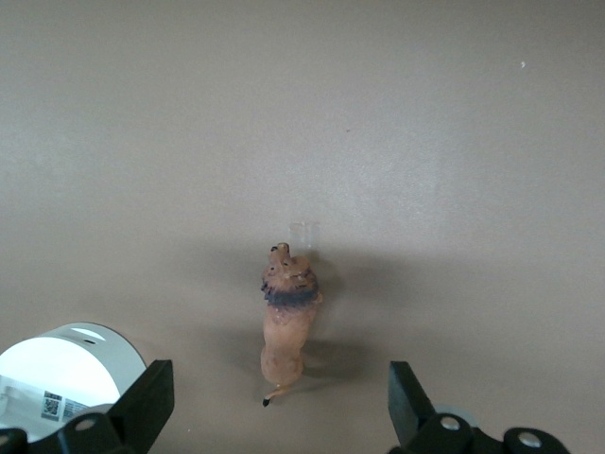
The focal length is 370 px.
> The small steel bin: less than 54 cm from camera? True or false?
I can't answer that: there isn't a small steel bin in the photo.
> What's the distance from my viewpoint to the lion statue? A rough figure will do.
22 cm.
